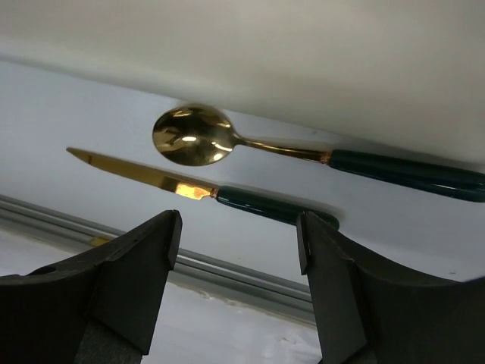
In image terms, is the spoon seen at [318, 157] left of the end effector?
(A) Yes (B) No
B
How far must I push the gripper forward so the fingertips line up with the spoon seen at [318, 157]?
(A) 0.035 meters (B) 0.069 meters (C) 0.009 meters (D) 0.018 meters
A
